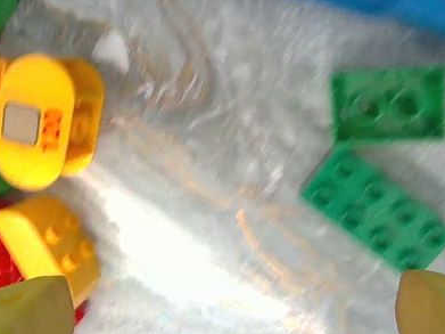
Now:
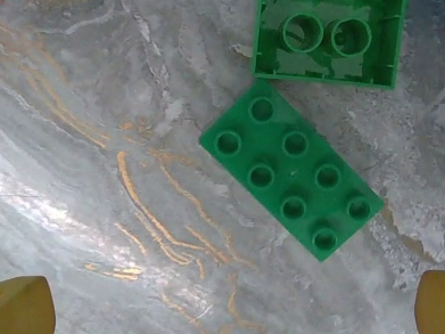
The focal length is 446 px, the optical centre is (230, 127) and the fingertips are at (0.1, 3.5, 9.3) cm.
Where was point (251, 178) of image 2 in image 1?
[344, 222]
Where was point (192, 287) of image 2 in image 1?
[308, 313]
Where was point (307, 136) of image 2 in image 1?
[383, 186]
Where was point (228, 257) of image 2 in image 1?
[334, 285]
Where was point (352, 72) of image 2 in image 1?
[413, 129]
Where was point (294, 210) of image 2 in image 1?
[382, 244]
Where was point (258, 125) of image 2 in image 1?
[344, 182]
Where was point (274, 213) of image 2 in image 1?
[367, 248]
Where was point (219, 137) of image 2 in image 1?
[314, 194]
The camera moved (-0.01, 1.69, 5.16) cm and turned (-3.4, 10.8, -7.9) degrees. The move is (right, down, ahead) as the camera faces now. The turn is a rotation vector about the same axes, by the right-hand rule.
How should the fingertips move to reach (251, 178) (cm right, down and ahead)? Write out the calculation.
Same point in image 1: (344, 222)
Lens distortion: small
Without the rotation = (344, 222) rotated by (3.4, -10.8, 7.9) degrees = (245, 201)
Parallax in y = 201 - 178 = 23 px
Pixels from centre = 201 - 127 = 74 px
Depth = (focal length × move down - pixels from centre × move ahead) / parallax = (446 × 1.69 - 74 × 5.16) / 23 = (753.74 - 381.84) / 23 = 371.9 / 23 = 16.2 cm
Right of the camera = (x - centre x) × depth / focal length = (251 - 230) × 16.2 / 446 = 0.8 cm
Down from the camera = (y - centre y) × depth / focal length = (178 - 127) × 16.2 / 446 = 1.9 cm
From the fingertips = (right, down, depth) - fingertips = (0.8, 1.9, 16.2) - (0.1, 3.5, 9.3) = (0.7, -1.6, 6.9) cm
If I closed now, would that point be between the fingertips? no
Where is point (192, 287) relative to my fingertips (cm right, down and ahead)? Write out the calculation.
Same point in image 1: (308, 313)
Lens distortion: small
Without the rotation = (308, 313) rotated by (3.4, -10.8, 7.9) degrees = (199, 284)
Parallax in x = 199 - 192 = 7 px, too small to triangulate
Estimated depth ≈ 18.3 cm
Right of the camera = (x - centre x) × depth / focal length = (192 - 230) × 18.3 / 446 = -1.6 cm
Down from the camera = (y - centre y) × depth / focal length = (287 - 127) × 18.3 / 446 = 6.6 cm
From the fingertips = (right, down, depth) - fingertips = (-1.6, 6.6, 18.3) - (0.1, 3.5, 9.3) = (-1.7, 3.1, 9.0) cm
If I closed now, would that point be between the fingertips? no
